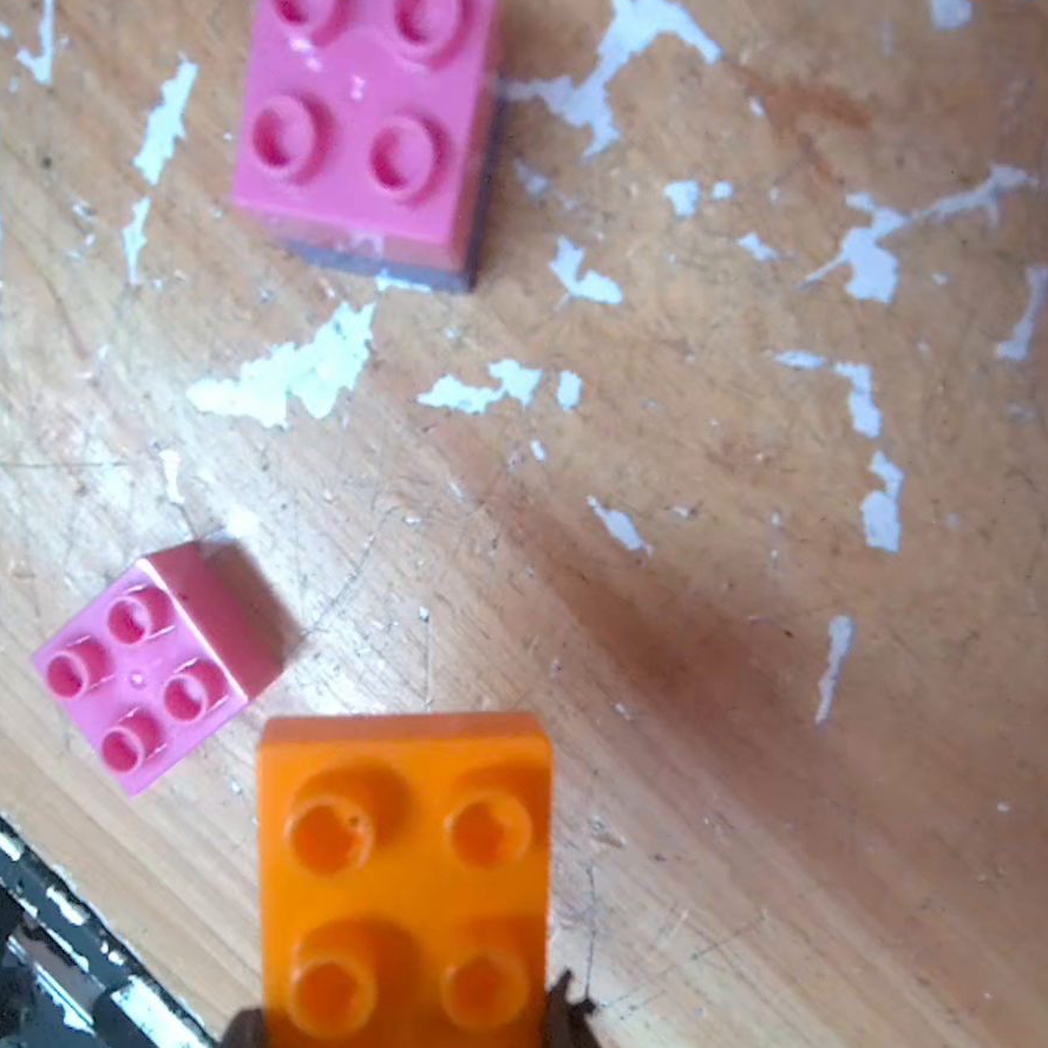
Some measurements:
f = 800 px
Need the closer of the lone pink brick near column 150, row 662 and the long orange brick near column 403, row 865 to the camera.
I'd say the long orange brick.

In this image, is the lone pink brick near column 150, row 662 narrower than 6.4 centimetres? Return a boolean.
true

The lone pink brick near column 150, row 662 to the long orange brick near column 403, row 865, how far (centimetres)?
Approximately 7.7 centimetres.

